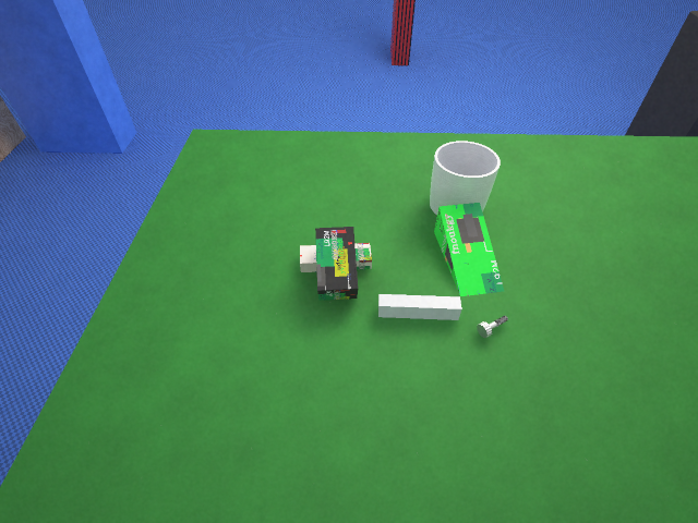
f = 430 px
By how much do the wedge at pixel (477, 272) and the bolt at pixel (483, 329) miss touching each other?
0.05 meters
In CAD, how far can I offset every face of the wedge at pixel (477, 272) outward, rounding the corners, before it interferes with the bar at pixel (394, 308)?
0.02 meters
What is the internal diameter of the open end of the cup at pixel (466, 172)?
0.09 meters
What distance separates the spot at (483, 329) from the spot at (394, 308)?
0.11 meters
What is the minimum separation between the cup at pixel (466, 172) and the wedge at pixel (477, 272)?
0.01 meters
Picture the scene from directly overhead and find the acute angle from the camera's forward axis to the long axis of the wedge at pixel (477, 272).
8°
